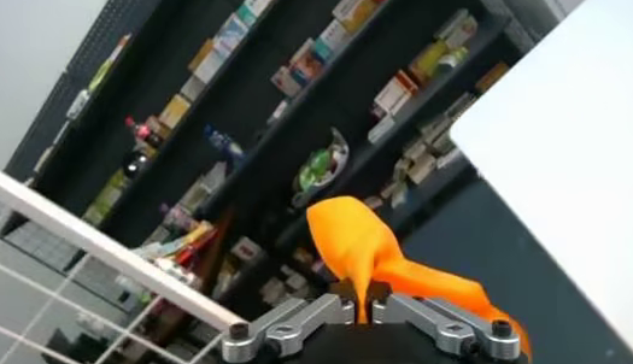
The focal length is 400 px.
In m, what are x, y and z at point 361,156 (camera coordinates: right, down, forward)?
(0.200, -0.114, 1.767)

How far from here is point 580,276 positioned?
0.986 ft

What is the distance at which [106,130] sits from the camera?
6.307 feet

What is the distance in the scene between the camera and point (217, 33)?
1.595 metres

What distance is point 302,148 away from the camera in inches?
77.03

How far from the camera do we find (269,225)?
203.0cm

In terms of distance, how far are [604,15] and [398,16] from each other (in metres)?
1.318

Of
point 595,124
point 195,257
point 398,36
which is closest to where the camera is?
point 595,124

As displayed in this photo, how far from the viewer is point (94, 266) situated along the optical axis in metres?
2.144

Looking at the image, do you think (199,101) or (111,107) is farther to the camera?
(111,107)

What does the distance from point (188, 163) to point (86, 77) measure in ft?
1.858

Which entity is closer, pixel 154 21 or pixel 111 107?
pixel 154 21

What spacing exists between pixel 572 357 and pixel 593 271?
102.8cm

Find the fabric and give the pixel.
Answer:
(365, 257)

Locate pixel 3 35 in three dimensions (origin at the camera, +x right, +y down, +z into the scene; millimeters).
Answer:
(-1298, -605, 1713)

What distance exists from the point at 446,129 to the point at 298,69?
71.5 cm

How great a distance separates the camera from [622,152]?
0.338 metres

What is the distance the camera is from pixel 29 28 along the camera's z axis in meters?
1.703
